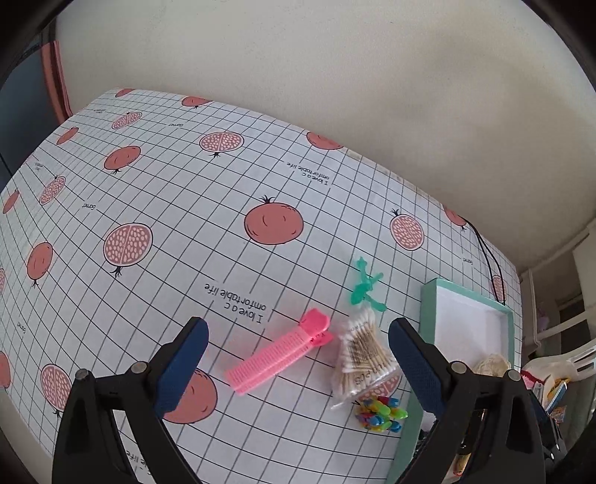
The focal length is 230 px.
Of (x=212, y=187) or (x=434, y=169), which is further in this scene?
(x=434, y=169)

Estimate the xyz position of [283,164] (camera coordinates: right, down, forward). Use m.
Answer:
(-0.020, -0.138, 0.324)

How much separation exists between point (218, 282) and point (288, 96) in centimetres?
39.3

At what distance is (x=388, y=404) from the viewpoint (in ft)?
0.556

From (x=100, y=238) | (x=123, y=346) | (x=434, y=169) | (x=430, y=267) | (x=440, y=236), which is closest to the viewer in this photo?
(x=123, y=346)

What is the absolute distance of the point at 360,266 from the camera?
0.841ft

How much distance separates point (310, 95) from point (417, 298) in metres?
0.408

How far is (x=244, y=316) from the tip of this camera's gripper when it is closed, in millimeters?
103

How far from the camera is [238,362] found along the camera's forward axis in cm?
19.5

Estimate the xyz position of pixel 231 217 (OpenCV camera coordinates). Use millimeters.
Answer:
(-79, -46, 263)

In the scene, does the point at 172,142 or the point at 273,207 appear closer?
the point at 273,207

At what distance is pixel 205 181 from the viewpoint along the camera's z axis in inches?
11.03

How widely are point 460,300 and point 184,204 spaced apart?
41.0 centimetres

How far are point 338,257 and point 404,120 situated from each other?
0.303m

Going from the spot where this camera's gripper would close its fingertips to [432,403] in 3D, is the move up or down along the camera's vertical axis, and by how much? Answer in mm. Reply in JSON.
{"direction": "down", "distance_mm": 19}

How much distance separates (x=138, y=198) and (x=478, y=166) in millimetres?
588

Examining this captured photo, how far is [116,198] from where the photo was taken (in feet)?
0.782

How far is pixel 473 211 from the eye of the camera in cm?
40.2

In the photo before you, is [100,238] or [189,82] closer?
[100,238]

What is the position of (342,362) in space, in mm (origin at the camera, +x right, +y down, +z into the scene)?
(40, 95, 185)

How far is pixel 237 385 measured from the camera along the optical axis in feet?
0.539

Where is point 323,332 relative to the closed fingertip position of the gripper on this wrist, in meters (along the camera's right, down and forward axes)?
(0.026, 0.039, 0.079)

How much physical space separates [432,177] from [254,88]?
16.64 inches

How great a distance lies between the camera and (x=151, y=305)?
0.197 metres

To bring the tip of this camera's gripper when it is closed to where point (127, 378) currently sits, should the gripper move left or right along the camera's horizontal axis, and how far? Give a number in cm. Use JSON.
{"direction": "left", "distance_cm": 5.8}

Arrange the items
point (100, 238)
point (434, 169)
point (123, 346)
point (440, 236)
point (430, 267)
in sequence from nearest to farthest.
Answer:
point (123, 346) → point (100, 238) → point (430, 267) → point (440, 236) → point (434, 169)

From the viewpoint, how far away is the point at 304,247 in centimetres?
26.6
